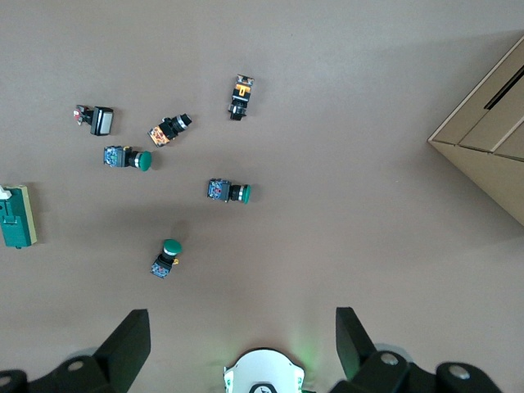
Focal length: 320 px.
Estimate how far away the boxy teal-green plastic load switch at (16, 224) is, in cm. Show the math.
Real size ~ 12.4 cm
Endpoints: (9, 186), (21, 248)
Size in pixels = sqrt((21 - 9)**2 + (248 - 186)**2) = 63 px
Depth = focal length * real size / size in pixels = 320 * 12.4 / 63 = 63.0 cm
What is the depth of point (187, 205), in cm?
63.6
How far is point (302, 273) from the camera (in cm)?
68.1
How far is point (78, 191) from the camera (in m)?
0.627
